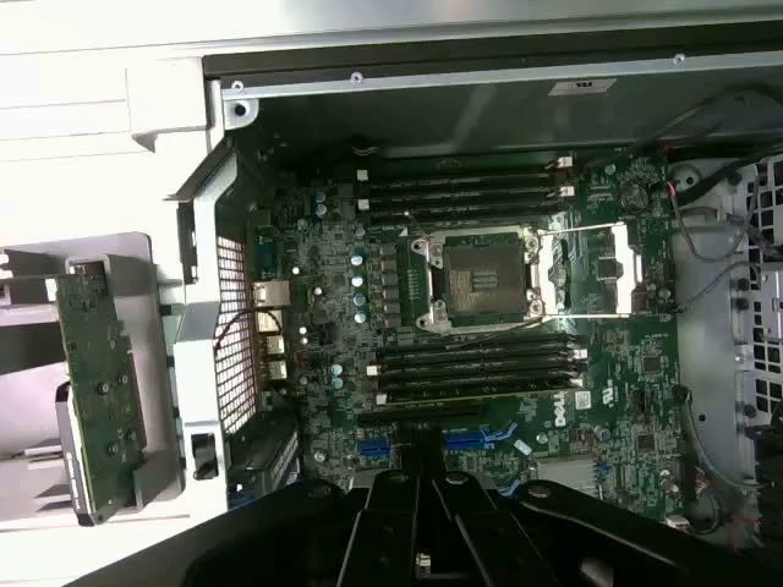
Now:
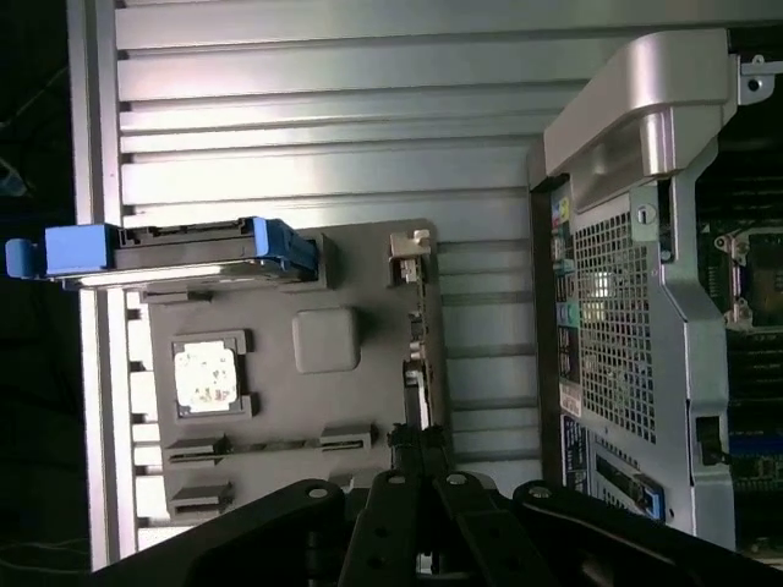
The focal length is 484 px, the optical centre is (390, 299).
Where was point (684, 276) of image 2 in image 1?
[204, 297]
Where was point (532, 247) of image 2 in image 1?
hidden
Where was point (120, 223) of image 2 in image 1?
out of view
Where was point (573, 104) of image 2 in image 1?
hidden
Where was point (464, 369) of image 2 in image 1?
hidden
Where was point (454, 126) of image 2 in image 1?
hidden
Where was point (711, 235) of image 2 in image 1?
[408, 238]
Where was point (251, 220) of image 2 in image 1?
out of view
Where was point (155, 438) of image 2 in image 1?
out of view
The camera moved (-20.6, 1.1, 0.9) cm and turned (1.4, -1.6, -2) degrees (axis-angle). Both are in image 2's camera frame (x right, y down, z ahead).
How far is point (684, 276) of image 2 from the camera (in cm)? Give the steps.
In image 1: (204, 297)
Lens distortion: small
Without the rotation = (204, 297) rotated by (-1.4, 1.6, 2) degrees = (219, 303)
Parallax in x = 219 - 684 = -465 px
Pixels from centre = 219 - 390 = -171 px
Depth = (focal length * move right - pixels from centre * move ahead) / parallax = (484 * (-20.6) - (-171) * 0.9) / (-465) = (-9970.4 - (-153.9)) / (-465) = -9816.5 / (-465) = 21.1 cm
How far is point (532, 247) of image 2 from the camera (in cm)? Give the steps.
In image 1: hidden, so can't triangulate
Depth by eye ≈ 35.0 cm
